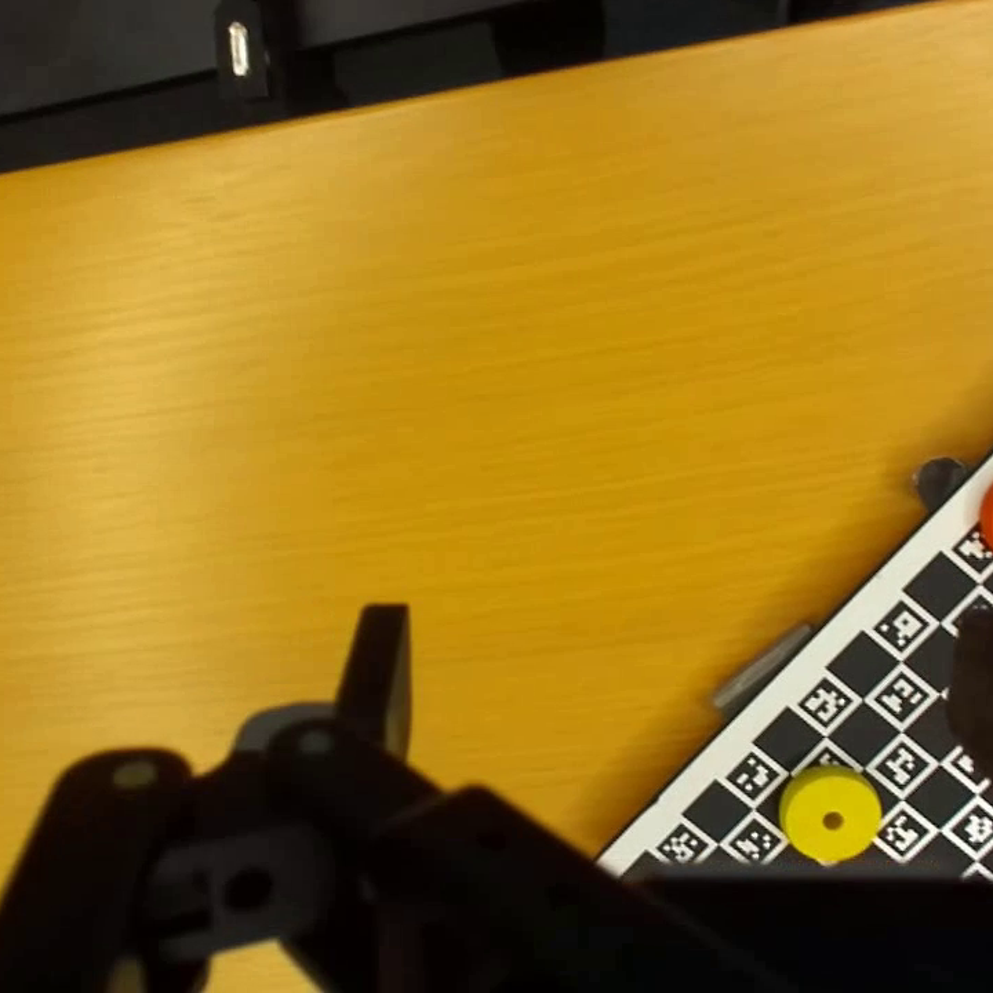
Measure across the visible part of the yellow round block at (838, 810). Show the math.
Real span ≈ 3.7 cm
Edges: (784, 829), (878, 797)
Span in the image = √((878 - 784)² + (829 - 797)²) = 99 px
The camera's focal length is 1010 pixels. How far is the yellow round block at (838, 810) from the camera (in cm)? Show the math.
Distance = focal length · real span / span in the image = 1010 · 3.7 / 99 = 37.7 cm
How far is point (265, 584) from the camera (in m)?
0.420
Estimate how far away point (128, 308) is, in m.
0.407
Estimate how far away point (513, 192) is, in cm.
38.4
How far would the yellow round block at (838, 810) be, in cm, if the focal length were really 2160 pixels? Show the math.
Distance = focal length · real span / span in the image = 2160 · 3.7 / 99 = 80.7 cm
